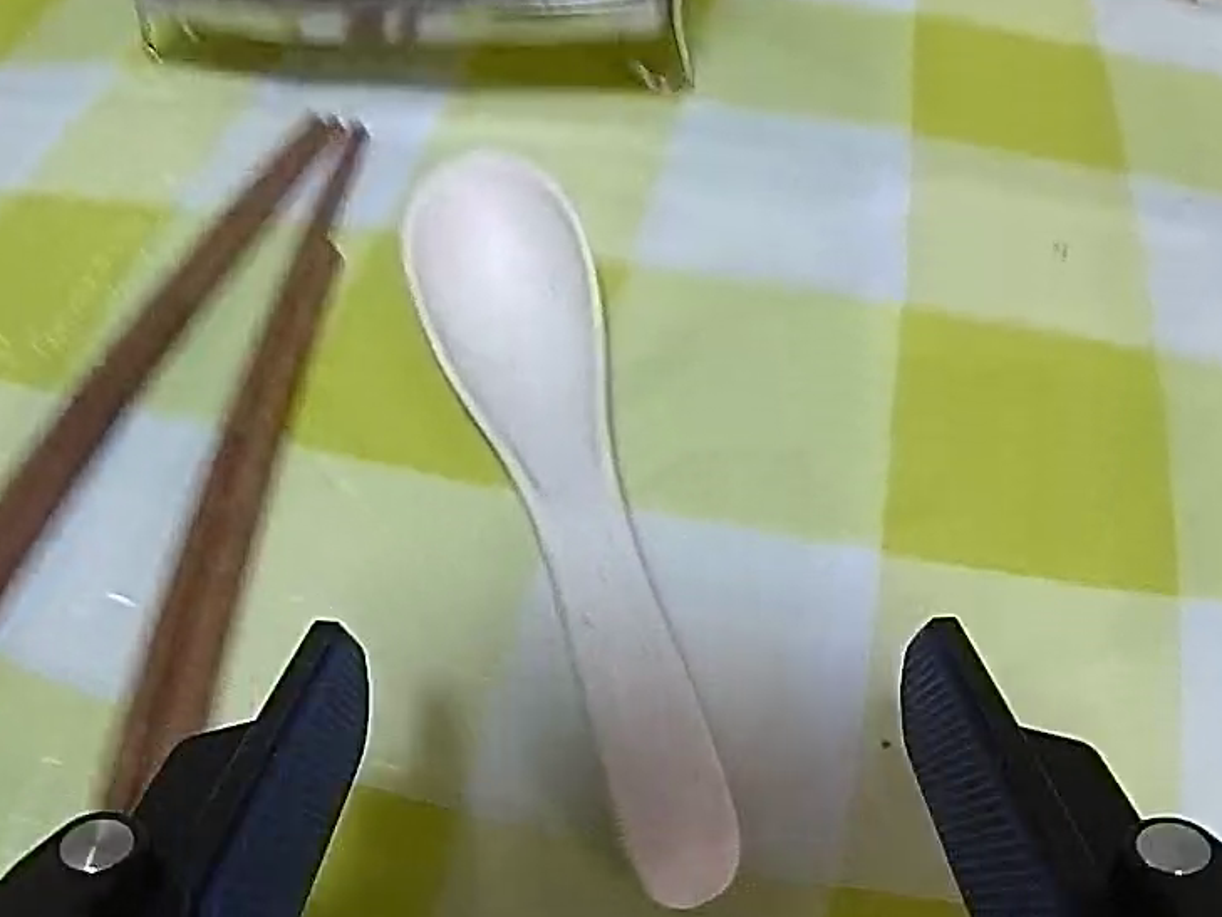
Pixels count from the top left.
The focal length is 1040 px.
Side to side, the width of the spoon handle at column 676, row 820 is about 17 mm.
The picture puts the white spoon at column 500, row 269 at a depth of 207 mm.
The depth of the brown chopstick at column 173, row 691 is 155 mm.
